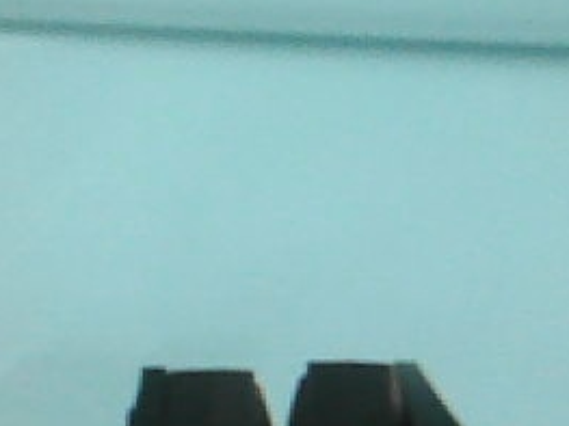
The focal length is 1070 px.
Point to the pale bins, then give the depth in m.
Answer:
(492,3), 0.178 m

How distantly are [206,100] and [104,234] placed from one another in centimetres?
3.2

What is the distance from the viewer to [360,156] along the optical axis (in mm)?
190

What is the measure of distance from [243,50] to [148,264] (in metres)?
0.04

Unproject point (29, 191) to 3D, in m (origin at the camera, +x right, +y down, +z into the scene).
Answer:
(-0.046, -0.004, 0.193)

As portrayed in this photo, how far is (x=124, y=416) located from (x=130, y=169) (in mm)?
57

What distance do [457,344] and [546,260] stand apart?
0.89 inches

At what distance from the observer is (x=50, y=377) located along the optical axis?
0.21m

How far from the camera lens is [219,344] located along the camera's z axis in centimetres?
20.4

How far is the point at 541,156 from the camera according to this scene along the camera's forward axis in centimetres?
19.1

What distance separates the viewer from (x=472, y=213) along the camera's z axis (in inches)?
7.66

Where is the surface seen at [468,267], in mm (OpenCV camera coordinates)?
(34, 10, 198)

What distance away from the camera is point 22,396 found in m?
0.21

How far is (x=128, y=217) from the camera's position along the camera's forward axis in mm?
194

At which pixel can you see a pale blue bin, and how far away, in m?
[446,251], 0.197 m

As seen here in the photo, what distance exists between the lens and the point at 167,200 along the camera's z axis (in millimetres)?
192
